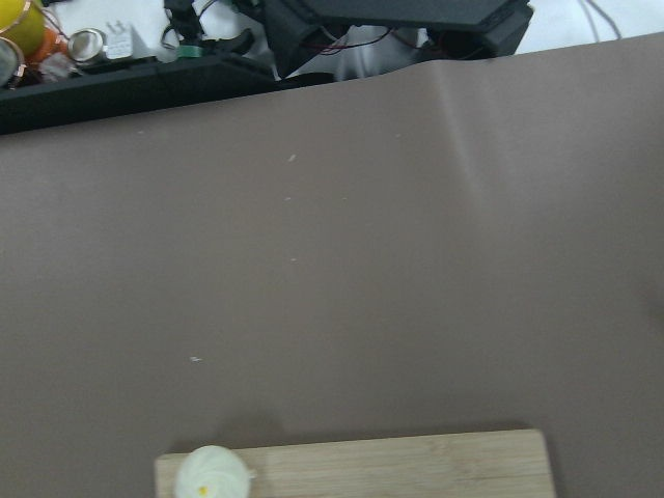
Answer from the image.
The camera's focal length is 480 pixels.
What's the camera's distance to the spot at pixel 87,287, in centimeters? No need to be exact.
49
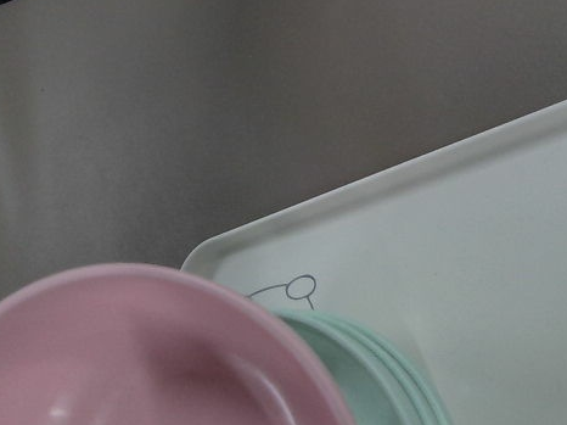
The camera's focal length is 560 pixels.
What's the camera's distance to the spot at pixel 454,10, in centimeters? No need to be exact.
29
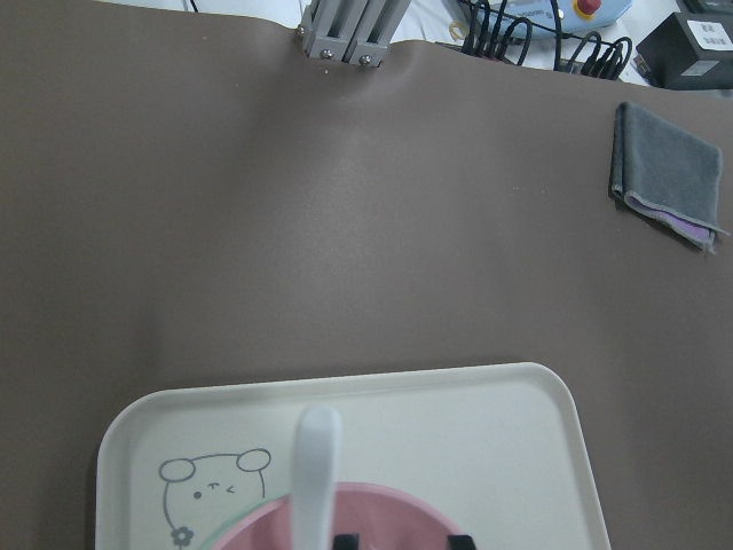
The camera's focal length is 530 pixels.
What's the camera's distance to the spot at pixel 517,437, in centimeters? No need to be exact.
39
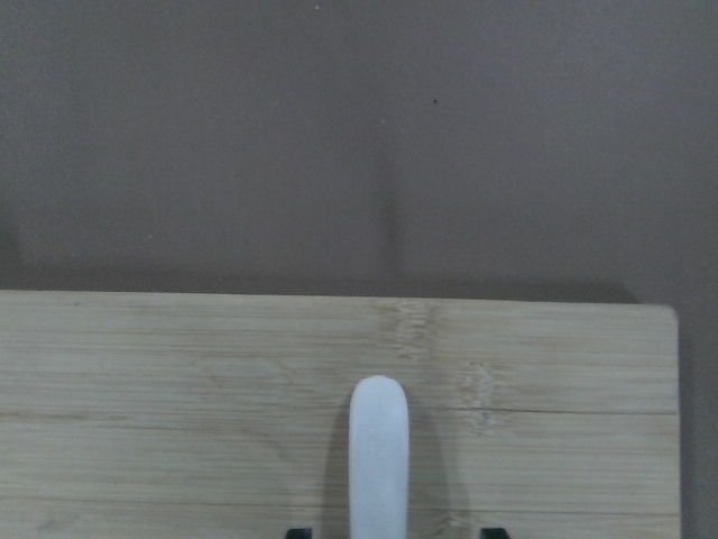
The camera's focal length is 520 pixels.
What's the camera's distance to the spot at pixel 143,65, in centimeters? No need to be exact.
18
